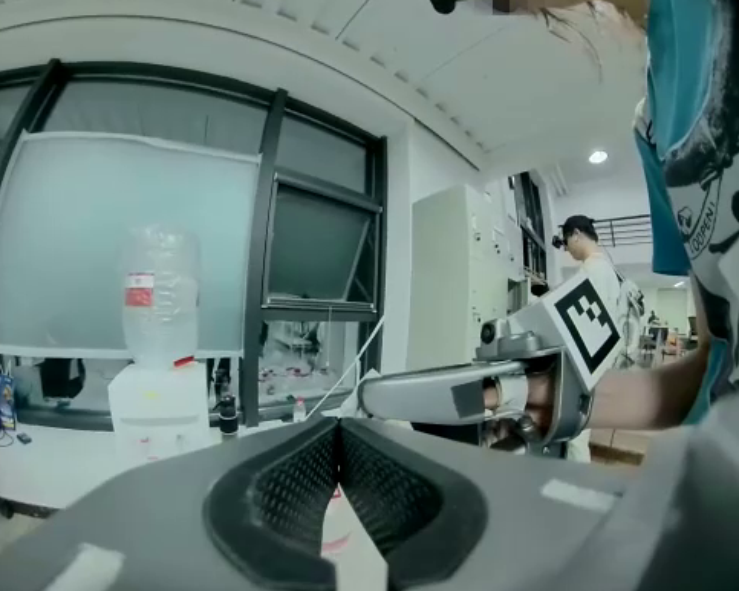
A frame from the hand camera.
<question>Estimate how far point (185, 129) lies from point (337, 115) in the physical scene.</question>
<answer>1.11 metres</answer>
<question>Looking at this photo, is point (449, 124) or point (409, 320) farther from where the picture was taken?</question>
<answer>point (449, 124)</answer>
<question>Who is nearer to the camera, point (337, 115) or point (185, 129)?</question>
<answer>point (185, 129)</answer>
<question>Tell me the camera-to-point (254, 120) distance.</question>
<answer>1.29 metres</answer>
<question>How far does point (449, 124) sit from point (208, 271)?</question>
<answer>2.35 metres</answer>
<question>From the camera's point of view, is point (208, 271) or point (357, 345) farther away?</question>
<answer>point (357, 345)</answer>
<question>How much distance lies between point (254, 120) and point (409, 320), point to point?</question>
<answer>1.76 metres</answer>
